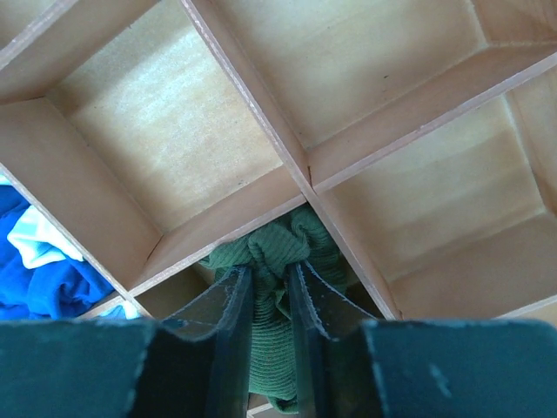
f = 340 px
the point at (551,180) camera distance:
0.140m
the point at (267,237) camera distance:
0.121m
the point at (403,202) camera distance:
0.160m
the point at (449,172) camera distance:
0.153m
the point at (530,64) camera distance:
0.093m
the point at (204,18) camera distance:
0.094m
